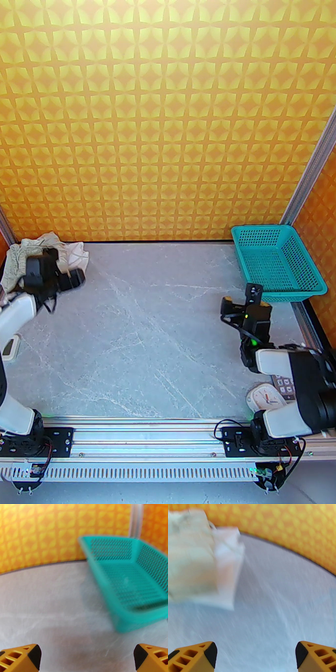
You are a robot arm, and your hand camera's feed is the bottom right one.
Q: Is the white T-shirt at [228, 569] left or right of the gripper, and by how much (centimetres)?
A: My estimate is 5.1 cm to the left.
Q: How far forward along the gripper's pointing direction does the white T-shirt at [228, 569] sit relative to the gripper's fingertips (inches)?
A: The white T-shirt at [228, 569] is 8.2 in ahead.
